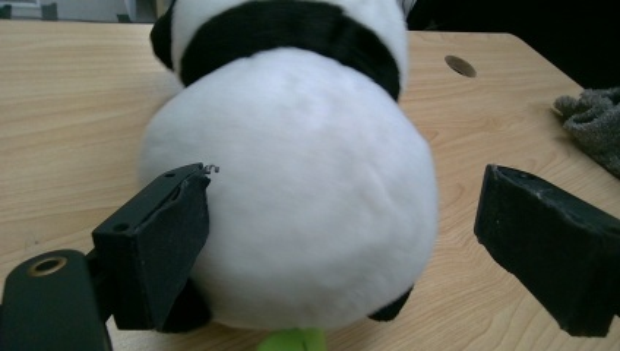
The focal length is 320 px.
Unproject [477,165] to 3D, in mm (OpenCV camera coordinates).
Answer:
(163, -10, 308)

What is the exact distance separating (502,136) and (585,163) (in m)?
0.117

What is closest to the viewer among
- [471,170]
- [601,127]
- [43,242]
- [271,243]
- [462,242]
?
[271,243]

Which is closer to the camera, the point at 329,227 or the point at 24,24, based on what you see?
the point at 329,227

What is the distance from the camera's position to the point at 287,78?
11.4 centimetres

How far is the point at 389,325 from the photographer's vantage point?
18.6 cm

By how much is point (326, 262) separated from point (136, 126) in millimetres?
182

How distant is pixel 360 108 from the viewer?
0.114 metres

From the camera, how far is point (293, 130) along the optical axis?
0.106 m

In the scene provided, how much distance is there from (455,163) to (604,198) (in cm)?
18.8

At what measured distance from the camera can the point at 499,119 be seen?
0.380 meters

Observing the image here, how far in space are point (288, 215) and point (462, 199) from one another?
21.9 centimetres

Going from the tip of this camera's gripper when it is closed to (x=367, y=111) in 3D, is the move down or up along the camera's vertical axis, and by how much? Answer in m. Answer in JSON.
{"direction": "up", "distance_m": 0.025}

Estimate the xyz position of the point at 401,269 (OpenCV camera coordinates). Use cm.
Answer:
(3.4, 3.5, 11.9)

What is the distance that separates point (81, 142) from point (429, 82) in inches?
13.99

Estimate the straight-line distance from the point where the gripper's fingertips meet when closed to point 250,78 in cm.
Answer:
4.9

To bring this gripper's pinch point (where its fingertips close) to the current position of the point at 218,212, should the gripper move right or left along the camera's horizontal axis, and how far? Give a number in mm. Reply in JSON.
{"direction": "left", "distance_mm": 40}

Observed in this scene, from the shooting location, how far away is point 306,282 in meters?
0.107

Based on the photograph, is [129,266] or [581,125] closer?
[129,266]

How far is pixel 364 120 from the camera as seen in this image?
4.41 inches

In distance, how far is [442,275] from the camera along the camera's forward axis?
8.61 inches

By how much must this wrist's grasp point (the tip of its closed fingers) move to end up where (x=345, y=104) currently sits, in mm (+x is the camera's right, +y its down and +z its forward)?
(3, -27, 1)

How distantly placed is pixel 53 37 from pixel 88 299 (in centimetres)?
29.0

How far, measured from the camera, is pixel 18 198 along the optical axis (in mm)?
169

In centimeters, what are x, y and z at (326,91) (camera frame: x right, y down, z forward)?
(0.6, -3.0, 11.3)

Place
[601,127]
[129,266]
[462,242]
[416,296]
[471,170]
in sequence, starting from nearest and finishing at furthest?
[129,266] < [416,296] < [462,242] < [471,170] < [601,127]
